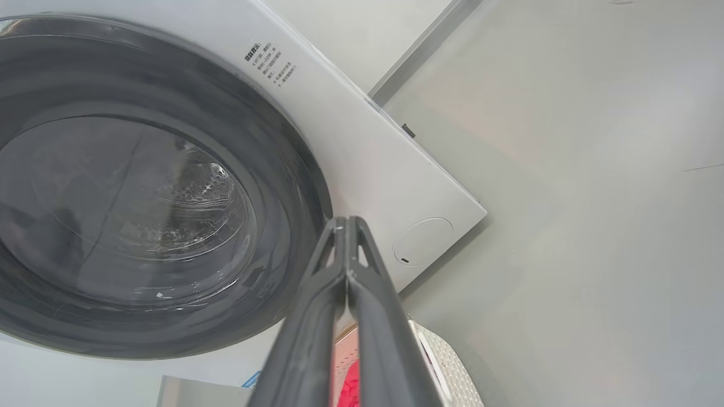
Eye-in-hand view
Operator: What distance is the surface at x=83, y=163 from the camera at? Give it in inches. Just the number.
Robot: 15
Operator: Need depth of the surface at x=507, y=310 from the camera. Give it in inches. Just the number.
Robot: 19
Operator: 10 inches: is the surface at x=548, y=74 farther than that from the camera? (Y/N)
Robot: Y
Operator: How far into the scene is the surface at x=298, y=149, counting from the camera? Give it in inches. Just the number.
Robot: 15
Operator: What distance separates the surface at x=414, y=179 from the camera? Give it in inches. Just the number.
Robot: 19
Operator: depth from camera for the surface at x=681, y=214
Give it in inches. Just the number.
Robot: 15
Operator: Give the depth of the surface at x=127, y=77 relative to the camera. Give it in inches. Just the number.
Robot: 12
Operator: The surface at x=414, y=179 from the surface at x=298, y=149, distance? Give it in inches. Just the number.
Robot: 7
